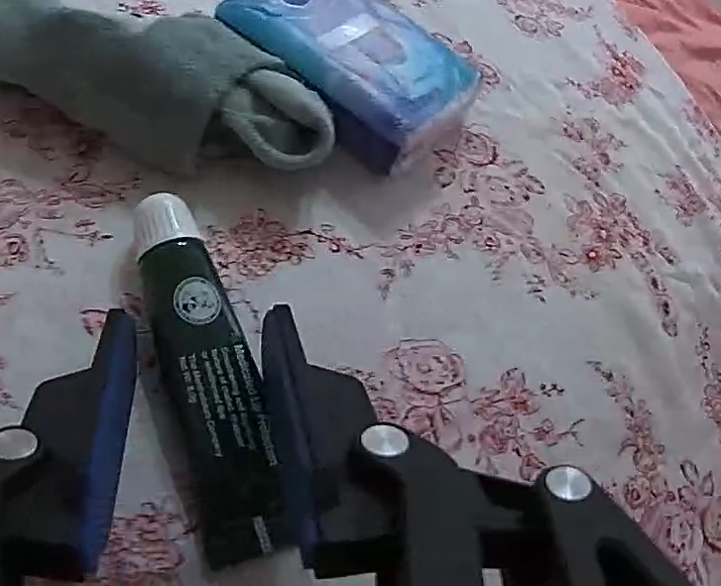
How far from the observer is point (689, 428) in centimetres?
16.8

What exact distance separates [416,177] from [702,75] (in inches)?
37.40

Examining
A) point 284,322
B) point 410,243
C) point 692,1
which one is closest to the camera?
point 284,322

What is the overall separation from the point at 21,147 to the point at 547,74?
0.201 metres

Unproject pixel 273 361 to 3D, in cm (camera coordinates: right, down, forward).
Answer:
(-1.5, 1.2, 11.0)

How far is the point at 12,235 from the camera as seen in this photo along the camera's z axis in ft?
0.416

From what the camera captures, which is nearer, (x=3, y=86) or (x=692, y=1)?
(x=3, y=86)

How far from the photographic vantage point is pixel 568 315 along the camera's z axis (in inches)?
6.78

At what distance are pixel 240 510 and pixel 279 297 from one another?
0.054 metres

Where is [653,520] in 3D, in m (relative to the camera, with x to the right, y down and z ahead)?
(0.084, 0.065, 0.148)

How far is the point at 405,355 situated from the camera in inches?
5.83

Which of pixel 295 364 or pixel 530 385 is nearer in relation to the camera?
pixel 295 364

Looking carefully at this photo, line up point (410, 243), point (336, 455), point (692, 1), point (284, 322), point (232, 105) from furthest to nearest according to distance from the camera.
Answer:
1. point (692, 1)
2. point (410, 243)
3. point (232, 105)
4. point (284, 322)
5. point (336, 455)

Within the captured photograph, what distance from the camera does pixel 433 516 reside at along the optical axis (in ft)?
0.244

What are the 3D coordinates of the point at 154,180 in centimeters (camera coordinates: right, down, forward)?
(-5.3, -2.8, 14.8)

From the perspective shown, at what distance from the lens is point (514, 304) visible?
168 millimetres

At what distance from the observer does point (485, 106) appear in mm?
209

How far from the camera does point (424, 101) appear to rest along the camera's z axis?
16.6 cm

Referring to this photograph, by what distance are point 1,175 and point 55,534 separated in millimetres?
107

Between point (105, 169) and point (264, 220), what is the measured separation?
0.044 m

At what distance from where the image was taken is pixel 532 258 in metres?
0.179

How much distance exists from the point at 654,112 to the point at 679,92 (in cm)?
4.1
